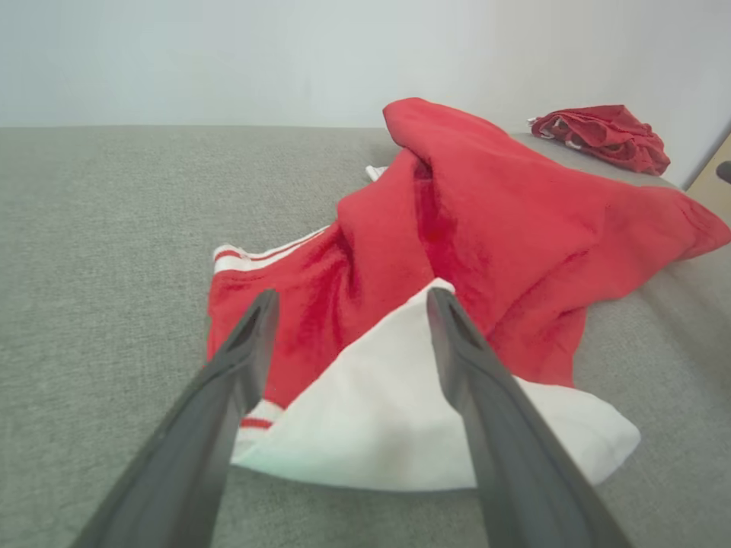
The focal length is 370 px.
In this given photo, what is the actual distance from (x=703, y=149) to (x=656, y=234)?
1130mm

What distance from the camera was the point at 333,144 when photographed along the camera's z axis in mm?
364

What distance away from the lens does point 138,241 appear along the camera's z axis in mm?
196

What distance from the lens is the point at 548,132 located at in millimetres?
544

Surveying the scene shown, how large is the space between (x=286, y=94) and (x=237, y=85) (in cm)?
7.1

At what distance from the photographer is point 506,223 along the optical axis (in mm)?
212

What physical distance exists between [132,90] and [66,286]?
40.6cm

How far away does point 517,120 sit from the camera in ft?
2.415

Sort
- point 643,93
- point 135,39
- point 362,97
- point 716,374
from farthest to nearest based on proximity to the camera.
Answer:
1. point 643,93
2. point 362,97
3. point 135,39
4. point 716,374

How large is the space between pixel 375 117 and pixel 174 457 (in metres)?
0.626

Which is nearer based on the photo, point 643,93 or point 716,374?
point 716,374

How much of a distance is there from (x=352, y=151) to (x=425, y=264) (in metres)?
0.214

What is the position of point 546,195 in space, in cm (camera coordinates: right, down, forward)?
(11.8, -5.1, 24.6)

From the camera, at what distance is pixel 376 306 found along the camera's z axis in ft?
0.541

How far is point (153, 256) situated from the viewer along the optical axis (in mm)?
190

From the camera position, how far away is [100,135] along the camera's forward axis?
29.6 centimetres

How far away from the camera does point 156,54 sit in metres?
0.444

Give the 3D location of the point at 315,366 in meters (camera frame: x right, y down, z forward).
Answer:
(-0.021, 0.039, 0.154)

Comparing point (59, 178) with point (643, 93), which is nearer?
point (59, 178)

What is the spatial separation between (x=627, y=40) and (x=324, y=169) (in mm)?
775

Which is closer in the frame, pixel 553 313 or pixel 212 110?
pixel 553 313

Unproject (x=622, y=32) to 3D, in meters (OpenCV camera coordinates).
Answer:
(0.487, -0.459, 0.710)

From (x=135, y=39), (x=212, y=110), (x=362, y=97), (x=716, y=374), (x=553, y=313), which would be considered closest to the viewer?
(x=553, y=313)
